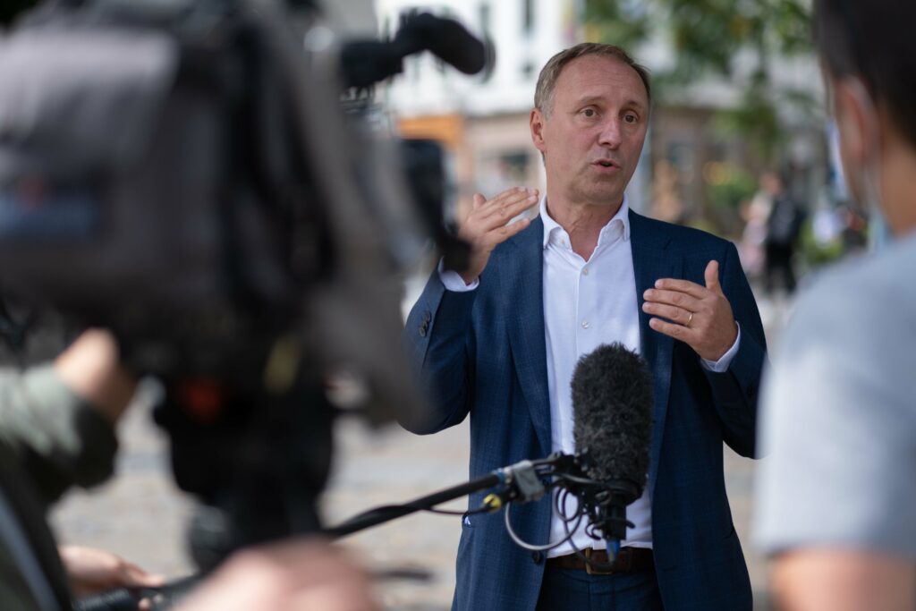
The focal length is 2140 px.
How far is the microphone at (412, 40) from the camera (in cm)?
202.0
